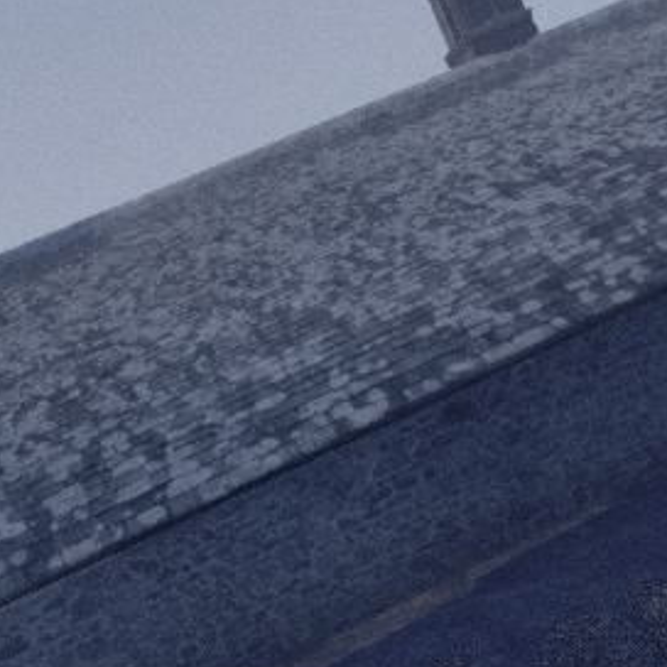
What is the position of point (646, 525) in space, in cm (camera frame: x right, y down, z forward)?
(447, 287, 1167)

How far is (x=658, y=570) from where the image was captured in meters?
10.1

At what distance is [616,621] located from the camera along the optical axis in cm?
842

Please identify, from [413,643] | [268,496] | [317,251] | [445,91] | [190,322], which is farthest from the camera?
[445,91]

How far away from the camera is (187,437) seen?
41.5 feet

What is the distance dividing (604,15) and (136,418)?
53.3 feet

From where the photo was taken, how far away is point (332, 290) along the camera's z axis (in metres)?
14.9

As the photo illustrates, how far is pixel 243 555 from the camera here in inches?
467

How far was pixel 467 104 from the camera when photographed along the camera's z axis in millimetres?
19833

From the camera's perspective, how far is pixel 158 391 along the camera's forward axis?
13551mm

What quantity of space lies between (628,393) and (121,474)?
8559 millimetres

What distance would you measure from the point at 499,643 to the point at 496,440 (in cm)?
398

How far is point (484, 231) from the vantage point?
15622mm

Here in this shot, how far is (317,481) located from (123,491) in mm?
3079

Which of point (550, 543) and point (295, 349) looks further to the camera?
point (295, 349)

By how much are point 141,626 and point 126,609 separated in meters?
0.35

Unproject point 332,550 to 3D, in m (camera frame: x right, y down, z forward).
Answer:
(-0.07, 3.50, 12.21)

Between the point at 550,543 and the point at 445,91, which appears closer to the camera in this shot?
the point at 550,543

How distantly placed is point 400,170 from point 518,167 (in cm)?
245

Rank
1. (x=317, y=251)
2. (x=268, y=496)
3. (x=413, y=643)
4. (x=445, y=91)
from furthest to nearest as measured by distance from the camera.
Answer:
(x=445, y=91), (x=317, y=251), (x=268, y=496), (x=413, y=643)

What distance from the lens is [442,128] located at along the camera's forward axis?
19.1m

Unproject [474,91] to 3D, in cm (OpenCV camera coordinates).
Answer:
(326, -568, 2025)

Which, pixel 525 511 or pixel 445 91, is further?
pixel 445 91
